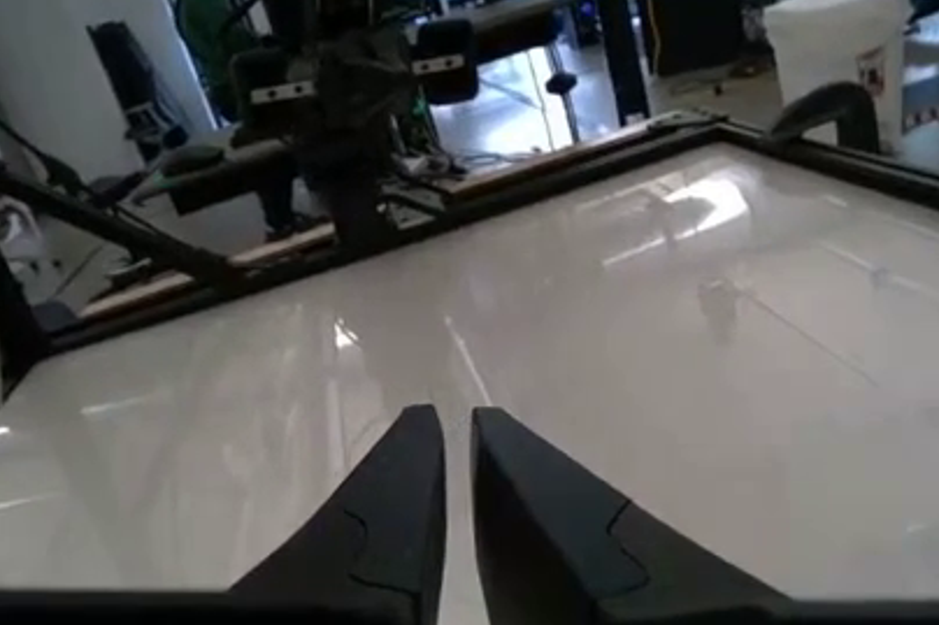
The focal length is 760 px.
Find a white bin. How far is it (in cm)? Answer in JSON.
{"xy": [837, 24], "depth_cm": 261.9}
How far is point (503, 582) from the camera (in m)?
0.091
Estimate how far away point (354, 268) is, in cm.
73.5
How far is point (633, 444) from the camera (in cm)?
36.3
